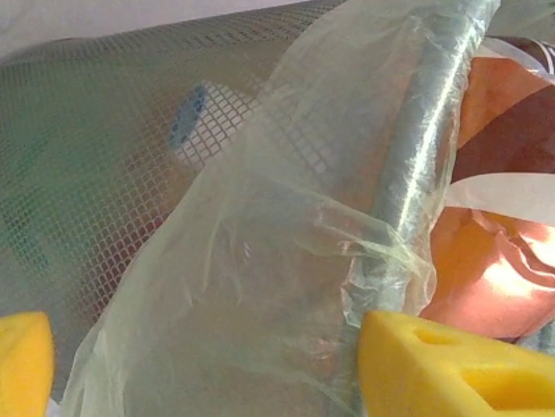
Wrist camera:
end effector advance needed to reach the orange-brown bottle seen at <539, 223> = 2 cm
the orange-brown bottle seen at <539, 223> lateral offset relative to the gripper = right: 7 cm
